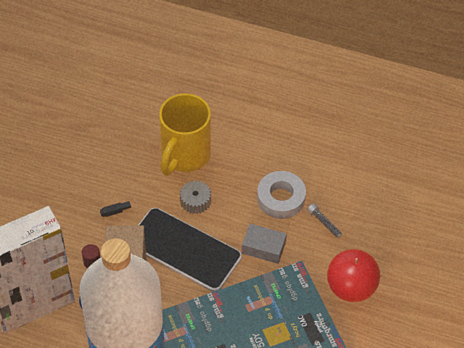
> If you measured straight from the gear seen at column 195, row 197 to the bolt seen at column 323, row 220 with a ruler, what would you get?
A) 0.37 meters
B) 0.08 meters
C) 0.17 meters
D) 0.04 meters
C)
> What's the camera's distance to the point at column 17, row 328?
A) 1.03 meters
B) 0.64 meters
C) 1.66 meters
C)
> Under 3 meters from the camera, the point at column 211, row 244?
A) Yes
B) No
A)
